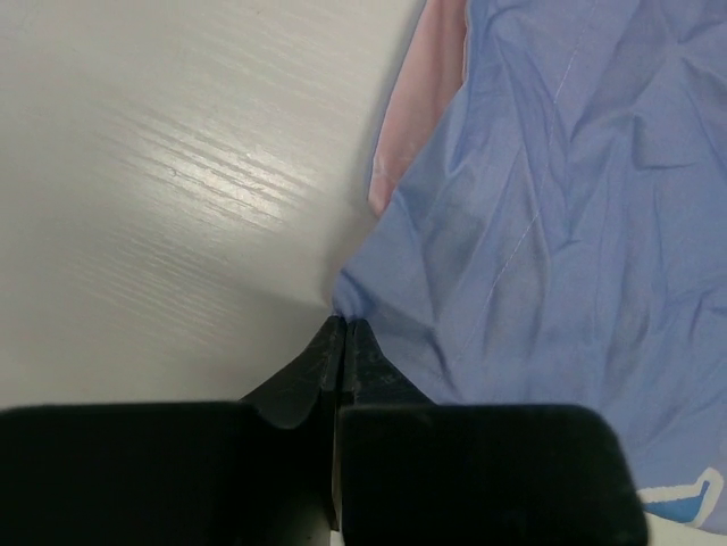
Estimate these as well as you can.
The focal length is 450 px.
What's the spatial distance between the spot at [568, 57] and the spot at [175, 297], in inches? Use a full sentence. As the crow flies, the spot at [568, 57] to the spot at [175, 297] is 6.0 inches.
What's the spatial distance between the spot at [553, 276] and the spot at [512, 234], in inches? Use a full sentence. As the crow flies, the spot at [553, 276] to the spot at [512, 234] is 0.8 inches.
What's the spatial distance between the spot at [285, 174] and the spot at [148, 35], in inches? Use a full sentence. As the crow flies, the spot at [285, 174] to the spot at [148, 35] is 2.3 inches.
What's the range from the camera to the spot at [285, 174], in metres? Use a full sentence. The estimated depth of the spot at [285, 174] from the camera is 0.142 metres.
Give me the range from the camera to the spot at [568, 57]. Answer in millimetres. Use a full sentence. Measured from the camera, the spot at [568, 57] is 148 millimetres away.
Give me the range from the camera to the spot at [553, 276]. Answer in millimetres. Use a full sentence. The range from the camera to the spot at [553, 276] is 153 millimetres.
